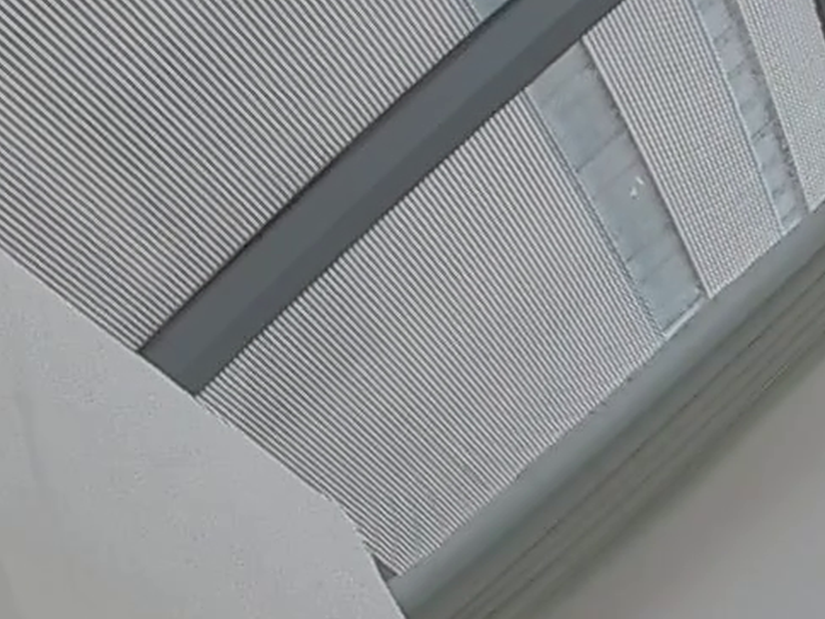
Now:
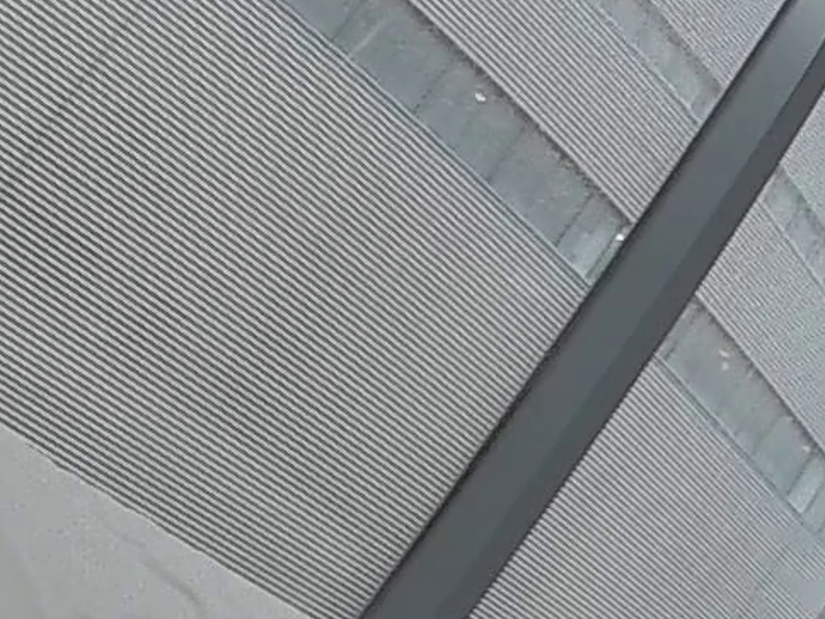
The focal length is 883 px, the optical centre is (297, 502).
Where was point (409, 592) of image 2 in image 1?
[202, 313]
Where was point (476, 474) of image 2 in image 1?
[281, 218]
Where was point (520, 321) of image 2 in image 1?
[349, 87]
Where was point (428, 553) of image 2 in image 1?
[225, 281]
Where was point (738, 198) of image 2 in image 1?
[579, 18]
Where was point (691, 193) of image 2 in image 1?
[538, 3]
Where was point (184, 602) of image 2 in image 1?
out of view
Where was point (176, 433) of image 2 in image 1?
[7, 135]
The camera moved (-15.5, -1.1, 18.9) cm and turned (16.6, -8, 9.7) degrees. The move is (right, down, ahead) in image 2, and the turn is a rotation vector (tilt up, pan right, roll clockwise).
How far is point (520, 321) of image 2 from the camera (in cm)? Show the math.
Match in image 1: (349, 87)
Lens distortion: too large to triangulate
Depth ≈ 147.4 cm
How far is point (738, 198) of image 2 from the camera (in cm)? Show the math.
Match in image 1: (579, 18)
Lens distortion: too large to triangulate
Depth ≈ 137.9 cm
